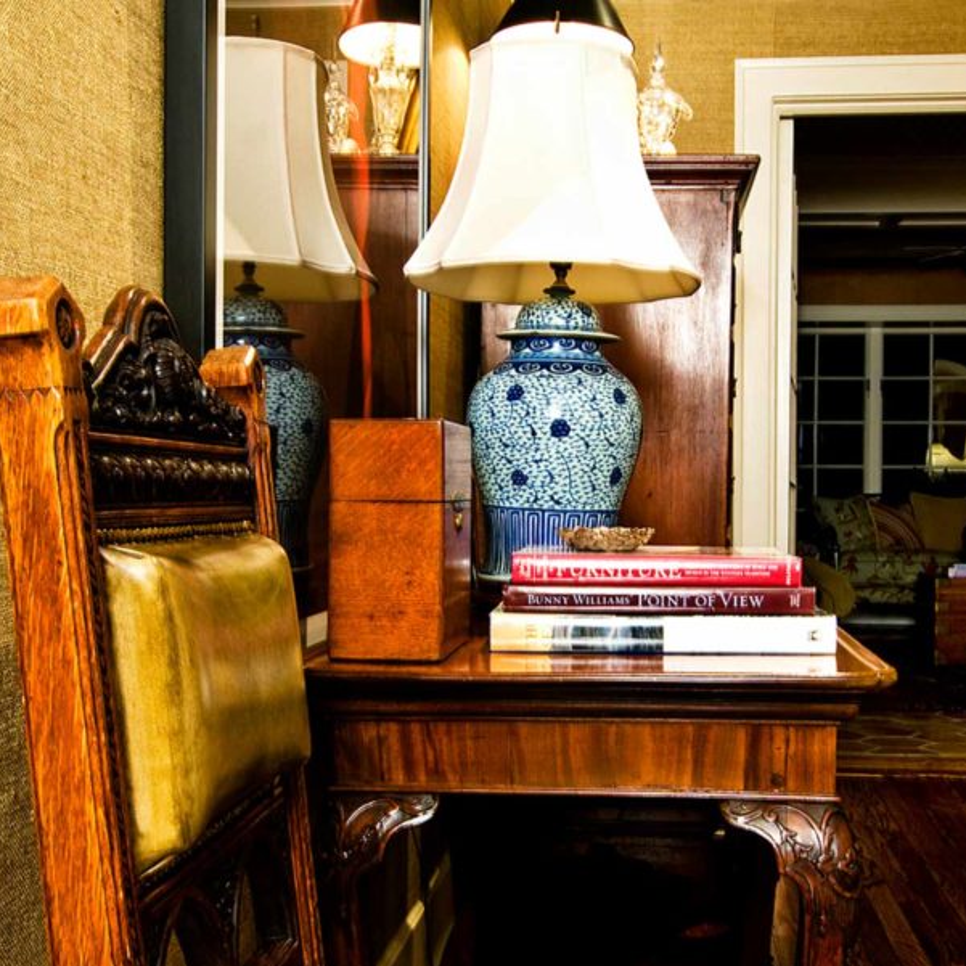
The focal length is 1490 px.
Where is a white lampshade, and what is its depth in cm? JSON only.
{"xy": [550, 180], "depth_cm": 145.4}
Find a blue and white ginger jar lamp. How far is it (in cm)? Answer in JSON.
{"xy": [550, 431], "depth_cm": 159.9}
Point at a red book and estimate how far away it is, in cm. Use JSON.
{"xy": [661, 600], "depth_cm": 131.6}
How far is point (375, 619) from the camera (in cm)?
127.1
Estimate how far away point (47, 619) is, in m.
0.80
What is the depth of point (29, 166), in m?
0.99
